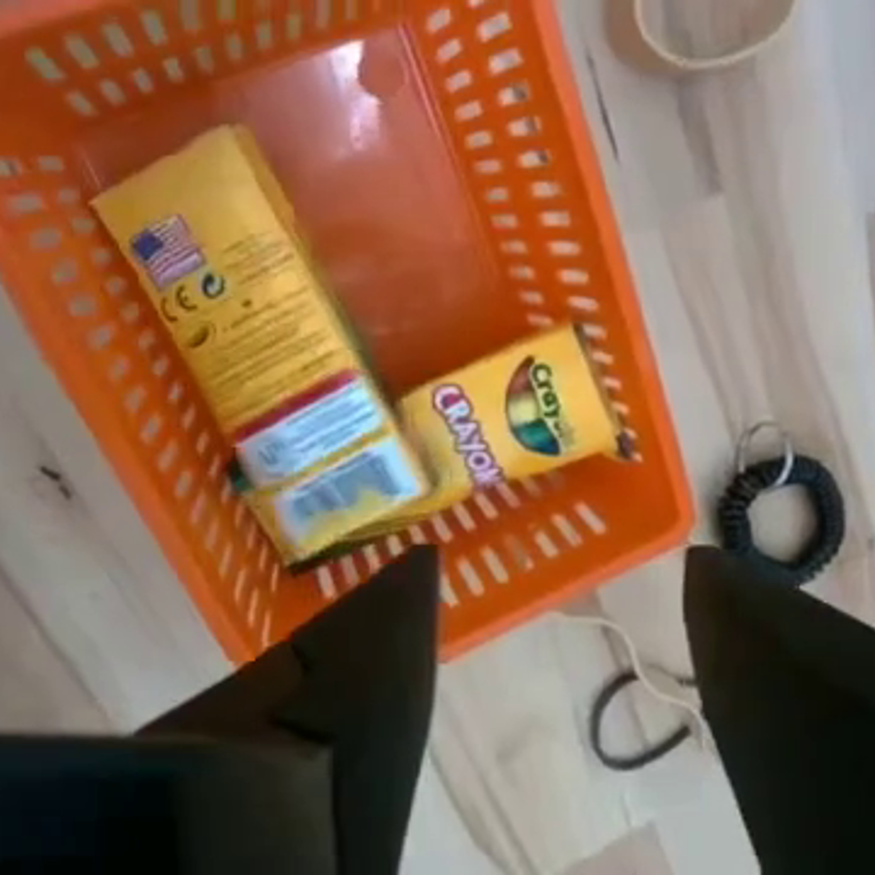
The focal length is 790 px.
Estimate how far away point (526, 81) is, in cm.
16.5
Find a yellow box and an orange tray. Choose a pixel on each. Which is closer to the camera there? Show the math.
Yellow box: pixel (200, 219), depth ≈ 17.6 cm
Orange tray: pixel (404, 100), depth ≈ 20.0 cm
Comparison: 17.6 < 20.0
Closer: yellow box
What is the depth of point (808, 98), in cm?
23.6
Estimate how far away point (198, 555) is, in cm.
16.5
